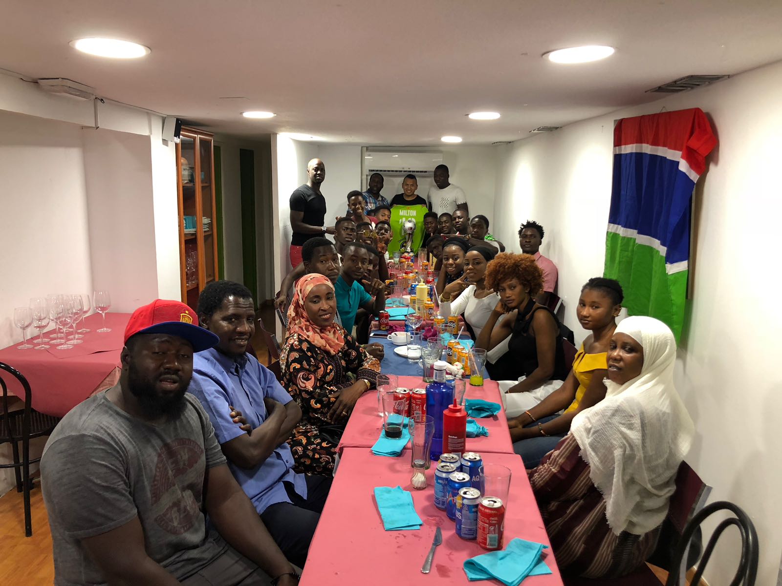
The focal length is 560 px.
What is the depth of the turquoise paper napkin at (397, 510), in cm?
169.1
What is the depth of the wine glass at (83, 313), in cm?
413.7
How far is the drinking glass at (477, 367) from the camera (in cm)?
285.2
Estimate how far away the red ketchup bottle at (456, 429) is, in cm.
192.2
